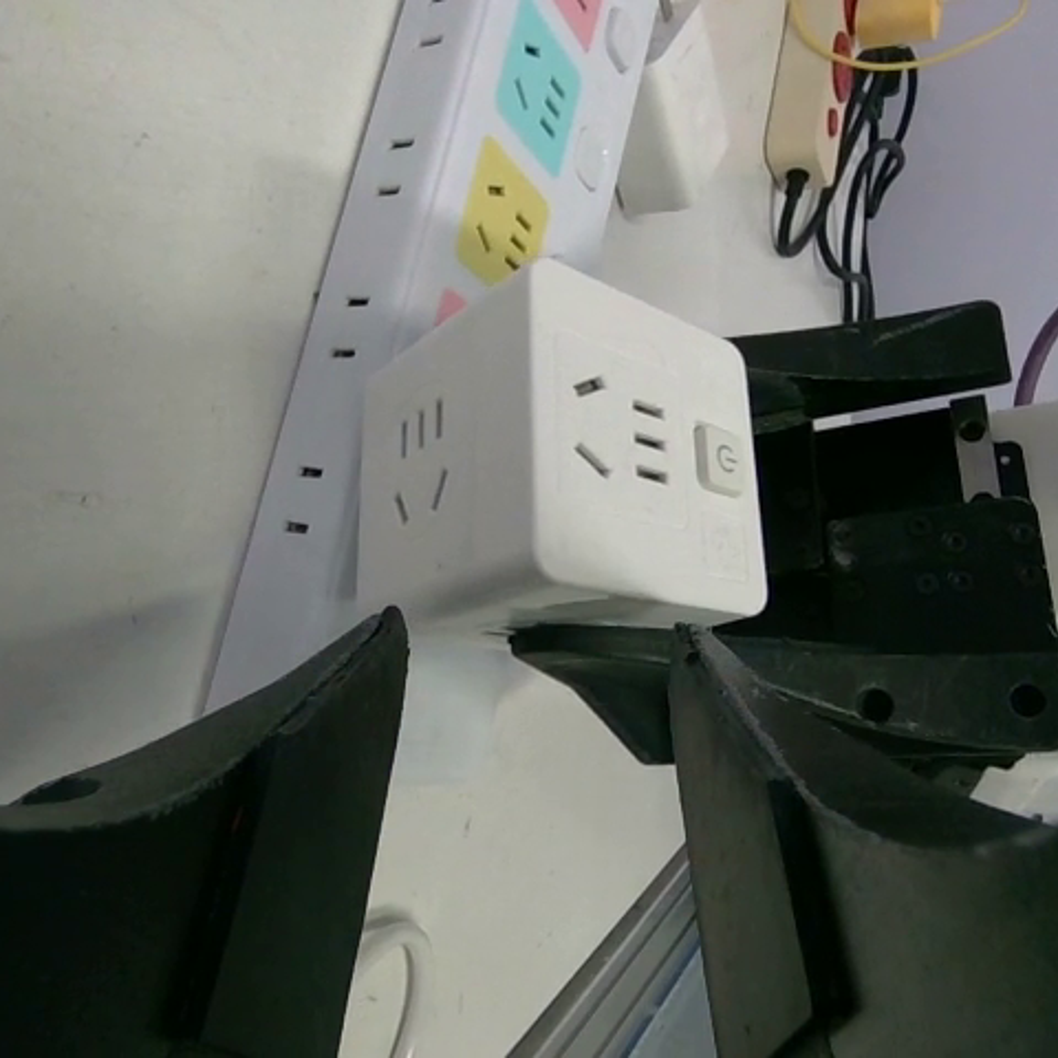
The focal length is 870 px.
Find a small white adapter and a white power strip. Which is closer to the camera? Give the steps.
Small white adapter: at (560, 446), depth: about 14.2 cm
White power strip: at (501, 109), depth: about 22.0 cm
Comparison: 14.2 < 22.0
Closer: small white adapter
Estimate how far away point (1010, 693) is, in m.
0.183
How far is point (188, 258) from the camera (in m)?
0.179
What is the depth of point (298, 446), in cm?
19.5
